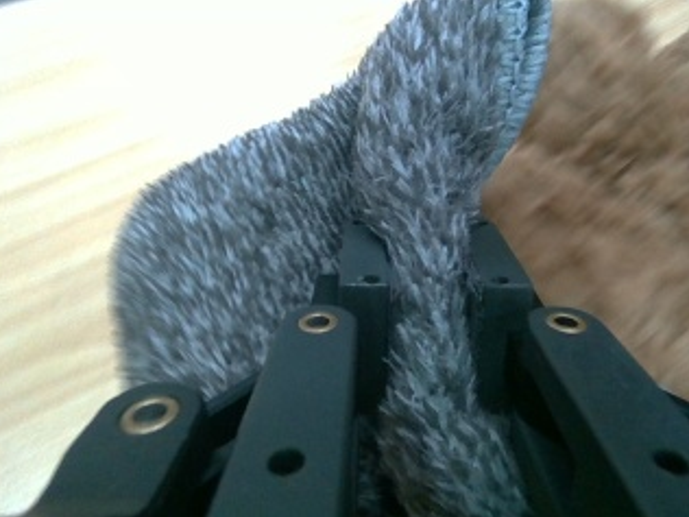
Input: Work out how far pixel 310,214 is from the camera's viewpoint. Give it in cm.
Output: 13.1 cm
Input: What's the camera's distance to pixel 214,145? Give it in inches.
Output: 10.7 in
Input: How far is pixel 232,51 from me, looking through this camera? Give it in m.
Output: 0.311 m
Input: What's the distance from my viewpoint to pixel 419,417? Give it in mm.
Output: 79 mm
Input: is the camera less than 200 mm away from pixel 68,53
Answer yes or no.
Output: no
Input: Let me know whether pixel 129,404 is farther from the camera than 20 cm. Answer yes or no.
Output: no
